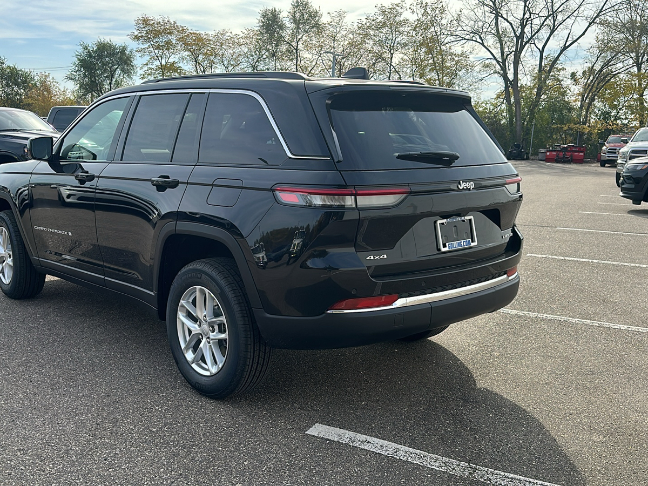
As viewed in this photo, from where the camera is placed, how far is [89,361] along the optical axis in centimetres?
427

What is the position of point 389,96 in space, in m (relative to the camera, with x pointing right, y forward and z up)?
(0.35, 3.61, 0.80)

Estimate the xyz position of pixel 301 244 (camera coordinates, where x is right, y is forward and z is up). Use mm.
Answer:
(-109, 3176, -9)

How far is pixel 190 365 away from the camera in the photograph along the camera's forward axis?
12.6 feet

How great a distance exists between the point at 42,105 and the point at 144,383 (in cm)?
7284

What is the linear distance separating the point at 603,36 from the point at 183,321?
171ft

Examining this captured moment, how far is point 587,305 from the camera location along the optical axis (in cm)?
598

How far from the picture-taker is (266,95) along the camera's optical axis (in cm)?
359

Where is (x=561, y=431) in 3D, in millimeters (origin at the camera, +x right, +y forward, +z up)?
(1233, 3473, -979)

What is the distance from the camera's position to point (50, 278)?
259 inches

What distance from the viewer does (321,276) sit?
3184 millimetres

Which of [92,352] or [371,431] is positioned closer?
[371,431]

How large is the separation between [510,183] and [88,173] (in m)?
2.85

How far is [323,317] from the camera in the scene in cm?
325

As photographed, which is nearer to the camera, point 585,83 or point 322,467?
point 322,467

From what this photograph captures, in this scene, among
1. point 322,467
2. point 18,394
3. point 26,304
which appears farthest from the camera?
point 26,304

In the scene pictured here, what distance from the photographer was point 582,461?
10.4 ft

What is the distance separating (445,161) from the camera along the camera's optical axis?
3.60 meters

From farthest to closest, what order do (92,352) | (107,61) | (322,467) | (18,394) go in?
1. (107,61)
2. (92,352)
3. (18,394)
4. (322,467)

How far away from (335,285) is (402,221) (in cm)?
47

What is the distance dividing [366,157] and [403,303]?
2.50 ft

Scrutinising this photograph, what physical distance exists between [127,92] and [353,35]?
52.5m

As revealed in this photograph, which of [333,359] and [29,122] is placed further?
[29,122]
